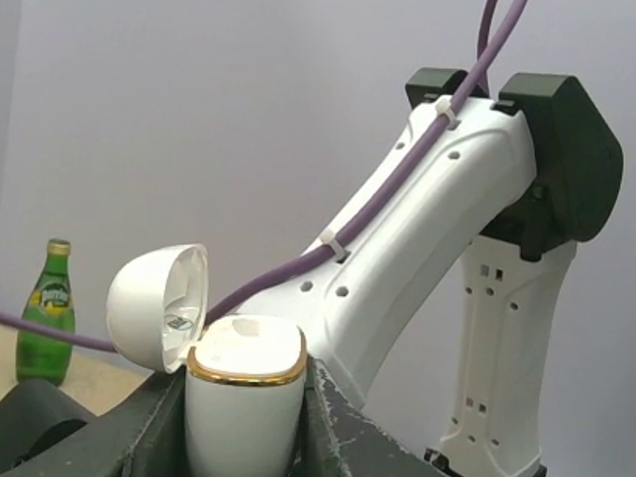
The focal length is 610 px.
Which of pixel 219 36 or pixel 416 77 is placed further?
pixel 219 36

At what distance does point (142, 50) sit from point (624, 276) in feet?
2.27

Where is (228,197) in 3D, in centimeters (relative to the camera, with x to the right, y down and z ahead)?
(-12.5, -5.7, 84.3)

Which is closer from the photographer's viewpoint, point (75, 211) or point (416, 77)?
point (416, 77)

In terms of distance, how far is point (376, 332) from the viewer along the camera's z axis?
0.29 meters

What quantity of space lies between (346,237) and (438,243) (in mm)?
49

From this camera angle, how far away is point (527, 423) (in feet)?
1.45

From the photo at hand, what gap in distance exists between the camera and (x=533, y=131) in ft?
1.08

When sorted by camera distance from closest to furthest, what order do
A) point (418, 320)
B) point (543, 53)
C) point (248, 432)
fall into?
point (248, 432), point (543, 53), point (418, 320)

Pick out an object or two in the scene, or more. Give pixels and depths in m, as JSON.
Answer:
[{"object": "charging case", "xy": [243, 402], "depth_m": 0.109}]

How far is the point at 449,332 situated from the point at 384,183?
1.697ft

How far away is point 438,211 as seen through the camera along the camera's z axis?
11.99 inches

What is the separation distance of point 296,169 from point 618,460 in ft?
1.78

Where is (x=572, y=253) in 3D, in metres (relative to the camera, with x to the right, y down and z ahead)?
(0.162, 0.010, 0.396)

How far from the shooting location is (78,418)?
0.653ft

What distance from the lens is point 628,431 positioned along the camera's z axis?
74.1cm

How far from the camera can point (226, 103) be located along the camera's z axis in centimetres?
83.3

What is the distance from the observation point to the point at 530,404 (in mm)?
437
